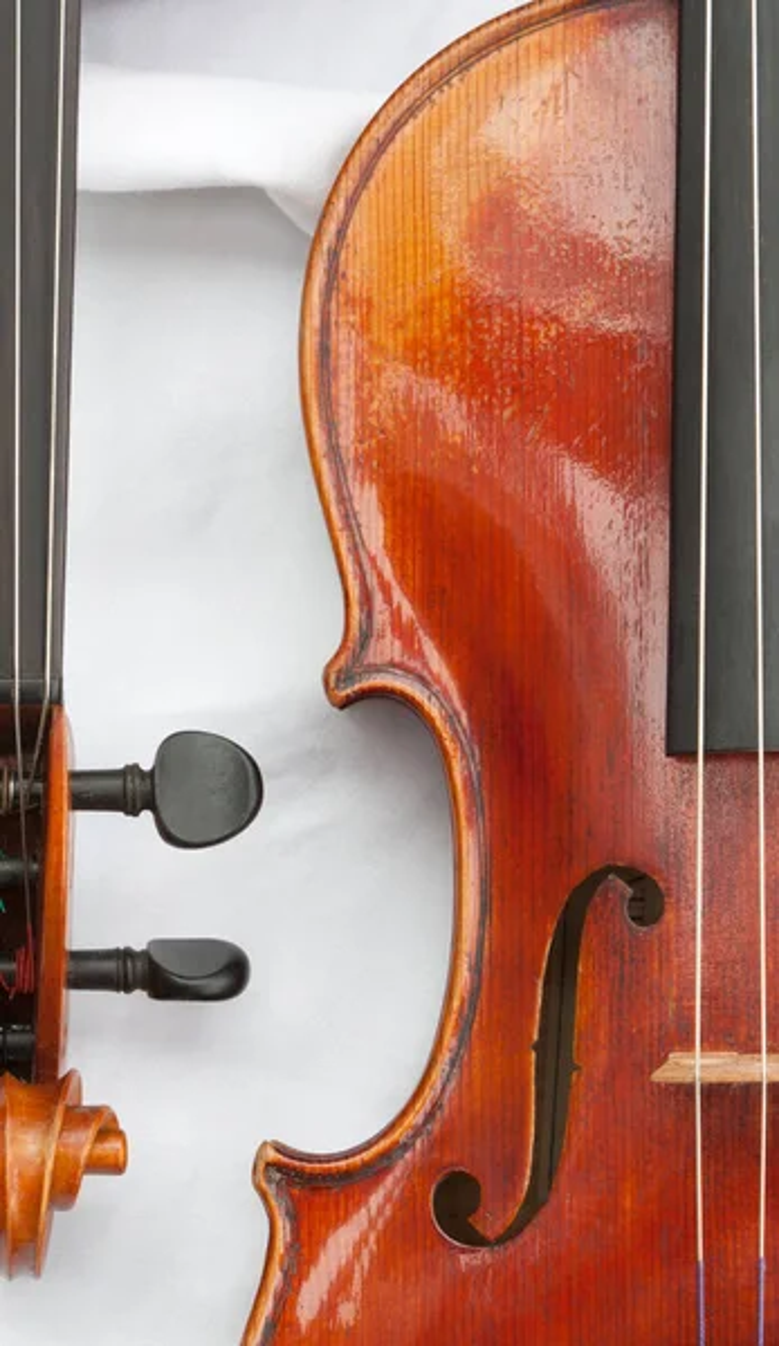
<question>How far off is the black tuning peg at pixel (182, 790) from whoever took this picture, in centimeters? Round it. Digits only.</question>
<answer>52</answer>
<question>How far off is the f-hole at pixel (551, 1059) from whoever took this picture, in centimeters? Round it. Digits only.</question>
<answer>54</answer>
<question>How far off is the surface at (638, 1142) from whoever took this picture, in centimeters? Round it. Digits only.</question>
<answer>53</answer>
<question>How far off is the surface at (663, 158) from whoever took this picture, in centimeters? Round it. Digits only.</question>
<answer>56</answer>
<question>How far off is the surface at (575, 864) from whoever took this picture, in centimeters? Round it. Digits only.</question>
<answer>54</answer>
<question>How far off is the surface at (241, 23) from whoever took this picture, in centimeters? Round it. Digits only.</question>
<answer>64</answer>
